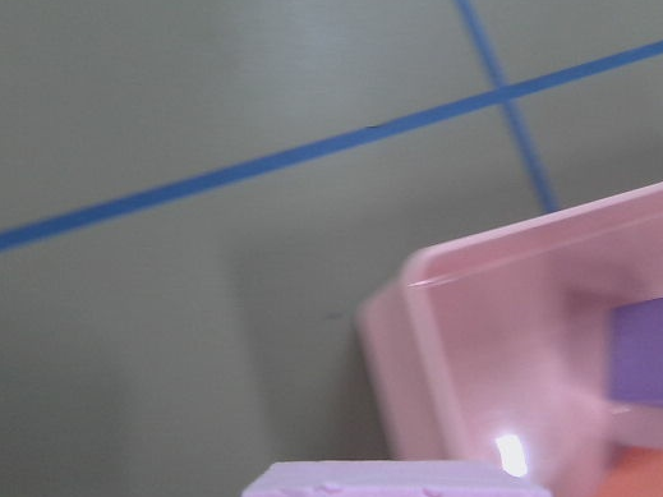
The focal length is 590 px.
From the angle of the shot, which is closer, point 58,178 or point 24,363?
point 24,363

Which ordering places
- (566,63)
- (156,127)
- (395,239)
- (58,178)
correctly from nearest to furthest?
(58,178) < (156,127) < (395,239) < (566,63)

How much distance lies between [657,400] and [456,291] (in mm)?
124

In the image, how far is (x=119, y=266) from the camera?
0.322 metres

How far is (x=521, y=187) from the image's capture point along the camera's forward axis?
0.412 metres

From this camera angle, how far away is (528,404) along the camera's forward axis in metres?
0.350

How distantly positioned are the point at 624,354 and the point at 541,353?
0.049 m

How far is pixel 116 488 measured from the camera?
0.975ft

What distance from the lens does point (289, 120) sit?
1.211ft

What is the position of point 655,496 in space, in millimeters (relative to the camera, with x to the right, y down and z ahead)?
(170, 130, 302)

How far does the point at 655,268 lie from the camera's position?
396 millimetres

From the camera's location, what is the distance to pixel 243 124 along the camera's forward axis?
0.359 metres

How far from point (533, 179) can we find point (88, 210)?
289 millimetres

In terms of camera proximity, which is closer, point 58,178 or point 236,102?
point 58,178

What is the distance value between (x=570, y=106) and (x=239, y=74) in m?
0.246

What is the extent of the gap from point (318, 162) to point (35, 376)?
0.196 m

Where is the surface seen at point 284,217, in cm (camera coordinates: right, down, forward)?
(-2.8, -1.8, 35.5)

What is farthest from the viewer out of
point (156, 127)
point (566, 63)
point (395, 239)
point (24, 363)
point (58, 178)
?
point (566, 63)

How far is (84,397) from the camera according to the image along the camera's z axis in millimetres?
304

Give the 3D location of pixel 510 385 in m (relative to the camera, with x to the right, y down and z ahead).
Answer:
(0.107, 0.082, 0.350)

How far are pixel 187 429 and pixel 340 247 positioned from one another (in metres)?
0.136

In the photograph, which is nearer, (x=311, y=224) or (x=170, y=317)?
(x=170, y=317)

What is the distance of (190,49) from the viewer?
36.0cm
